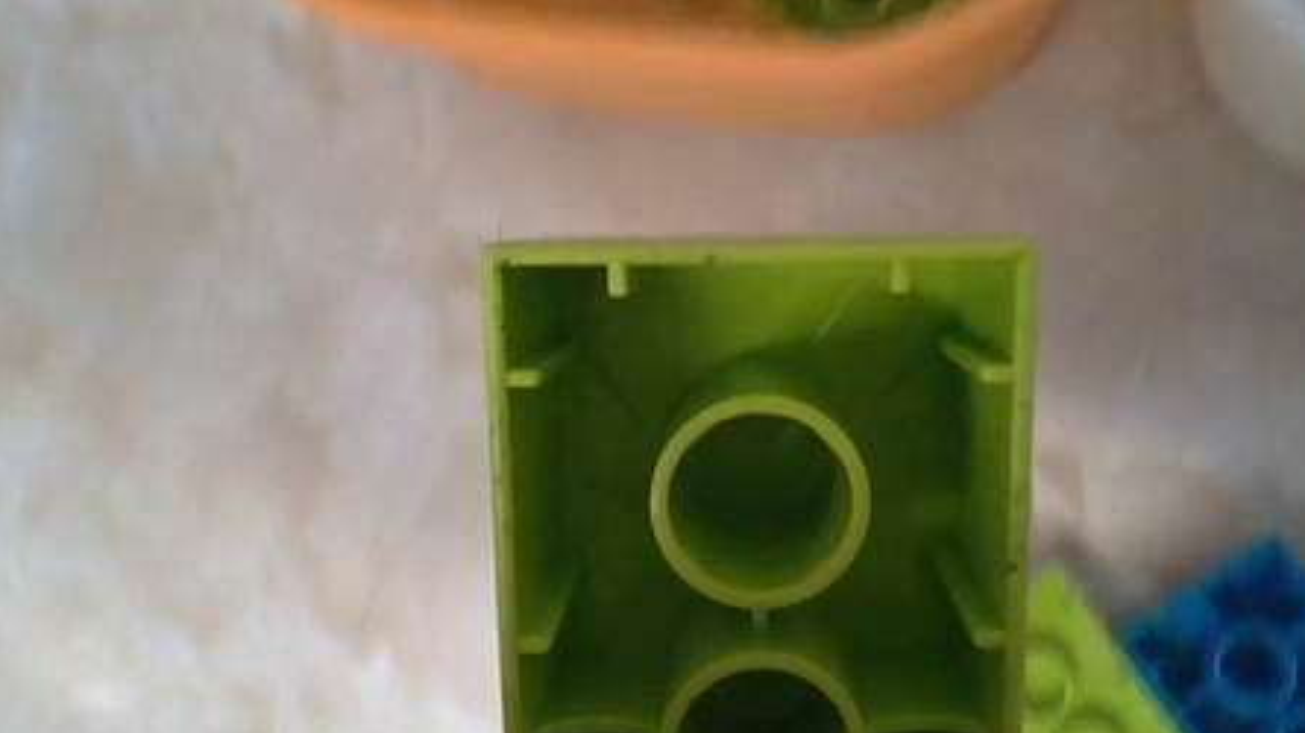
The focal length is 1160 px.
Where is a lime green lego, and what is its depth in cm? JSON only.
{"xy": [766, 444], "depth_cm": 8.3}
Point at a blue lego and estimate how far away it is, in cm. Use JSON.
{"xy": [1280, 687], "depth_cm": 19.2}
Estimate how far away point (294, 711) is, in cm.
24.6
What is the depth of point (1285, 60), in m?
0.166
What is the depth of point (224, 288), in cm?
26.3
